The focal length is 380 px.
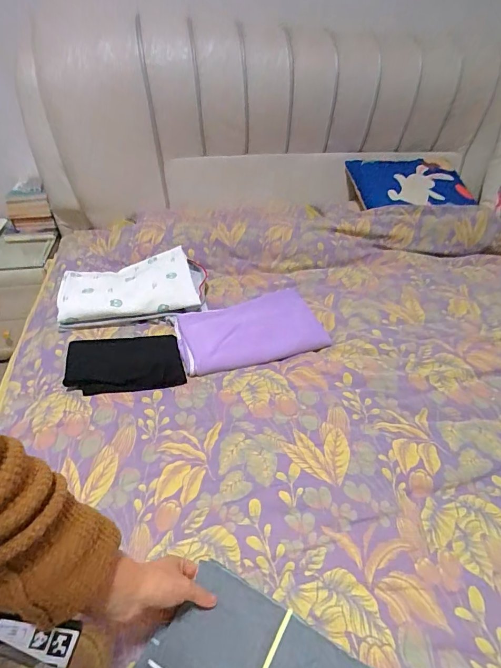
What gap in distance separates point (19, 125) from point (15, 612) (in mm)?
1532

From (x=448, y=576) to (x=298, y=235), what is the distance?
89.6 cm

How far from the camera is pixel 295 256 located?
1.14 meters

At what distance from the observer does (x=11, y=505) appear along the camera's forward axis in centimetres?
28.4

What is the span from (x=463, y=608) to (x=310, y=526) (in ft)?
0.65

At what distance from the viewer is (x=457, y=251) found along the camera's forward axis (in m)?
1.21

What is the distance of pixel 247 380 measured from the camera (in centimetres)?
77.6

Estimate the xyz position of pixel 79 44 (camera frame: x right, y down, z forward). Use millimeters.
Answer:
(-515, -869, 1147)

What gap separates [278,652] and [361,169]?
54.89 inches

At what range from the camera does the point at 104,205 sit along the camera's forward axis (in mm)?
1333

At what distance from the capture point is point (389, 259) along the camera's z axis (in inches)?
45.01

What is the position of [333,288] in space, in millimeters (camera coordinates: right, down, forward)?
(226, -123, 1032)

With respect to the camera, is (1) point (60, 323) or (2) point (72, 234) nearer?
(1) point (60, 323)

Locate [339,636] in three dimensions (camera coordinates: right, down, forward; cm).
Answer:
(10.1, 34.6, 43.6)

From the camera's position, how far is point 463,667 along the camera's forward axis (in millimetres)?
417

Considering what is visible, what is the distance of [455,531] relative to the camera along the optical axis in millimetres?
531

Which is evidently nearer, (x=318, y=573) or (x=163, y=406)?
(x=318, y=573)

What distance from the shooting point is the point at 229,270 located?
3.723 feet

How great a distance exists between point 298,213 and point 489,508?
1.01 m

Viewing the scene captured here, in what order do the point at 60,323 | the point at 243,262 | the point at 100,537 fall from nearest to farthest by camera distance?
the point at 100,537, the point at 60,323, the point at 243,262

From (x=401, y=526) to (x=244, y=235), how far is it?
34.08 inches

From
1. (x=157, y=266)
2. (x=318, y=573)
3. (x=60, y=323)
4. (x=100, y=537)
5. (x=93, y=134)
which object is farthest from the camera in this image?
(x=93, y=134)
